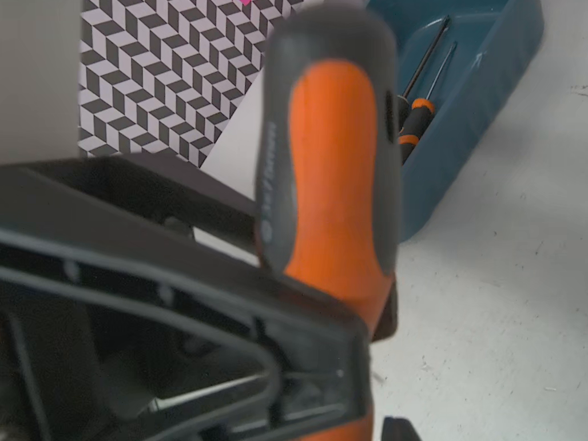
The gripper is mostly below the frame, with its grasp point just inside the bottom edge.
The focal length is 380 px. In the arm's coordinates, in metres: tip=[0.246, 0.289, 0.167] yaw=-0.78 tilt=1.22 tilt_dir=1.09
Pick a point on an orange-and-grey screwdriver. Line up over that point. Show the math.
Orange-and-grey screwdriver: pixel (329, 157)
Going straight down, the gripper lands at: (318, 434)
Offset right in the image ~ 0.040 m
Offset up in the image ~ 0.025 m
Image right, in the arm's axes = (cos(yaw), sin(yaw)) = (cos(-0.78), sin(-0.78)) = (0.711, -0.703)
Image up, in the arm's axes = (-sin(yaw), cos(yaw)) = (0.703, 0.711)
Move = offset right * image right + offset up * image up = 0.040 * (0.711, -0.703) + 0.025 * (0.703, 0.711) = (0.046, -0.010) m
New position = tip + move = (0.246, 0.289) + (0.046, -0.010) = (0.292, 0.279) m
Distance to move = sqrt(0.046**2 + (-0.010)**2) = 0.047 m
Already lined up (within 0.02 m)? 0.047 >= 0.02, so no
